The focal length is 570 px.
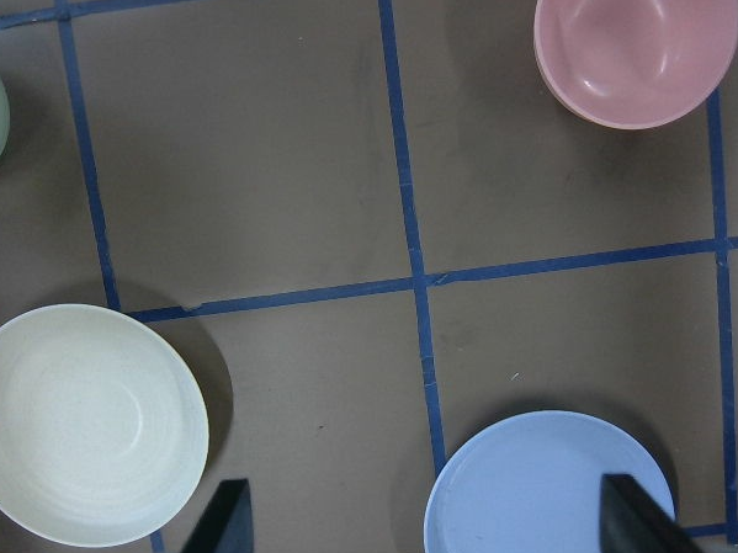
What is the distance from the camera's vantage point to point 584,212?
443 mm

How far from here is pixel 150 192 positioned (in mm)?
455

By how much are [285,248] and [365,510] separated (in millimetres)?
231

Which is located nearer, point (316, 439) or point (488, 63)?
point (488, 63)

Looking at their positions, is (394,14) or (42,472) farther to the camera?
(42,472)

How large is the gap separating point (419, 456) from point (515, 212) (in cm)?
21.5

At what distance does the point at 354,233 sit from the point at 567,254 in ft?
0.557

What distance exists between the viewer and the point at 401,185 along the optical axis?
17.58 inches

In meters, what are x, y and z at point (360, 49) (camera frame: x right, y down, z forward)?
(-0.007, -0.173, 0.435)

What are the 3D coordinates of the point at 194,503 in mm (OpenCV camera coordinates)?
(-148, 192, 486)

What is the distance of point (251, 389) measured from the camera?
471 mm

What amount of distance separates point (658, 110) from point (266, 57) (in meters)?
0.290

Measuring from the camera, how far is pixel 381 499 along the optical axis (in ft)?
1.572

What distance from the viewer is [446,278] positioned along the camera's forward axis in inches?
17.88

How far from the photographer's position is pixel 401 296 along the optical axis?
457 mm

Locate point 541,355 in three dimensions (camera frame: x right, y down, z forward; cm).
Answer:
(14.0, 6.4, 45.9)

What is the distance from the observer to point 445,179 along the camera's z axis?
17.50 inches

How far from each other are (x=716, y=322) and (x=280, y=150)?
14.72 inches

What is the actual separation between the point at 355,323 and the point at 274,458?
135 millimetres

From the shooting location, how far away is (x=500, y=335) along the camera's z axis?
0.458m
